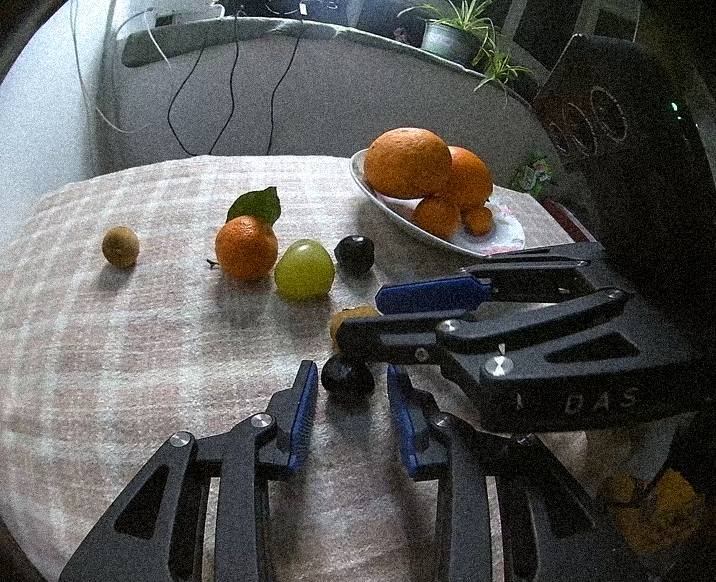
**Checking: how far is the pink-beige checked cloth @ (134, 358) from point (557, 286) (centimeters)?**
20.7

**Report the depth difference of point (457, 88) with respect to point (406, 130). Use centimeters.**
30.1

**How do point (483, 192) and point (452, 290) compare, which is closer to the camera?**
point (452, 290)

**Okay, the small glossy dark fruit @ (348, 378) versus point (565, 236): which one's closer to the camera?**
small glossy dark fruit @ (348, 378)

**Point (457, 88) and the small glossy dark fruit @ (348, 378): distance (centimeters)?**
71.2

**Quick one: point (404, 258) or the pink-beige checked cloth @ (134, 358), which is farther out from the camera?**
point (404, 258)

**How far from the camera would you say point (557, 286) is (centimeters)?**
10.0

